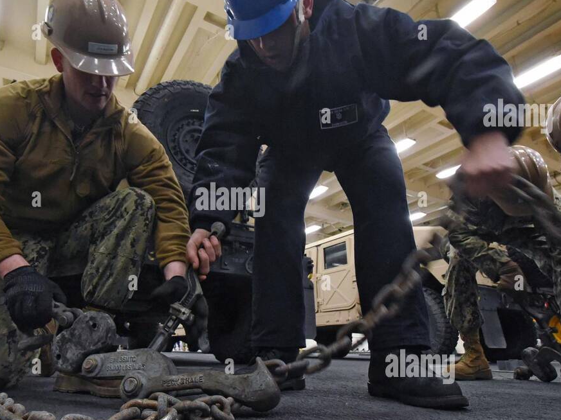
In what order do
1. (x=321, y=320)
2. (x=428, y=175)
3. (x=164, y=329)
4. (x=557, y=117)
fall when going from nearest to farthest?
(x=164, y=329), (x=557, y=117), (x=321, y=320), (x=428, y=175)

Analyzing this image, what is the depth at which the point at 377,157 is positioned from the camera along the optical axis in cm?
147

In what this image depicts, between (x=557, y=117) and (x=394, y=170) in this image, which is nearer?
(x=394, y=170)

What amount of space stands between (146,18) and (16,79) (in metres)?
2.45

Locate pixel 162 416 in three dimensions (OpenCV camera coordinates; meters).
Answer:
(-0.22, 0.39, 0.70)

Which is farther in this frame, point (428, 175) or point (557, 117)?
point (428, 175)

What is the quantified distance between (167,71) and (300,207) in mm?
5078

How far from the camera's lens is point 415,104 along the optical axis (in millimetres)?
6629

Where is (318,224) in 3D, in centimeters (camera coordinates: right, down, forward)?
(106, 45, 1191)

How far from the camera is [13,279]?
980 mm

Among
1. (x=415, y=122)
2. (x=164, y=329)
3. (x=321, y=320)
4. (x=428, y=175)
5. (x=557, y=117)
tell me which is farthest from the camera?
(x=428, y=175)

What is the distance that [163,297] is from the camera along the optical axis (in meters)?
1.16

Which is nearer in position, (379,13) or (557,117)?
(379,13)

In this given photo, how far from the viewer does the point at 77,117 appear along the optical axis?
1.42 metres

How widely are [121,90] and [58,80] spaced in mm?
5070

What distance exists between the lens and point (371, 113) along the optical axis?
1.48 meters

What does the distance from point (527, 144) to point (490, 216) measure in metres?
6.13

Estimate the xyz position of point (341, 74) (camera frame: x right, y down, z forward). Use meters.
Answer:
(0.18, -0.43, 1.33)

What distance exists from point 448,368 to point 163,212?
73.6 inches

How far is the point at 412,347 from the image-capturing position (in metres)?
1.26

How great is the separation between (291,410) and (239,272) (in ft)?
4.14

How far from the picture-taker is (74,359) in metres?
1.02

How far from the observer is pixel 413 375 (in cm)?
121
